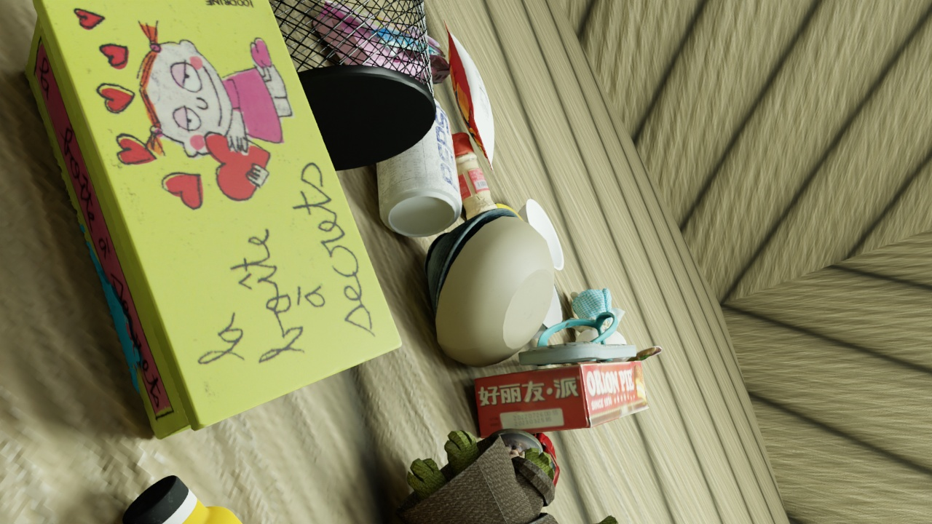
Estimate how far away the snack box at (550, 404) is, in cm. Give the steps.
Edges: (476, 408), (645, 386)
Real size ≈ 18.3 cm
Size in the image = √((645 - 476)² + (408 - 386)²) = 170 px
Focal length ≈ 670 px
Depth = focal length × real size / size in the image = 670 × 18.3 / 170 = 72.1 cm
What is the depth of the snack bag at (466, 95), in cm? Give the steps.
Edges: (445, 23), (491, 162)
Real size ≈ 18.1 cm
Size in the image = √((491 - 445)² + (162 - 23)²) = 146 px
Depth = focal length × real size / size in the image = 670 × 18.1 / 146 = 83.1 cm
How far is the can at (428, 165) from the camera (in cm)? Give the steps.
Edges: (436, 102), (455, 223)
Real size ≈ 12.1 cm
Size in the image = √((455 - 436)² + (223 - 102)²) = 122 px
Depth = focal length × real size / size in the image = 670 × 12.1 / 122 = 66.5 cm
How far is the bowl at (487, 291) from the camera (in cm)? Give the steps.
Edges: (495, 218), (494, 364)
Real size ≈ 14.0 cm
Size in the image = √((495 - 494)² + (364 - 218)²) = 146 px
Depth = focal length × real size / size in the image = 670 × 14.0 / 146 = 64.2 cm
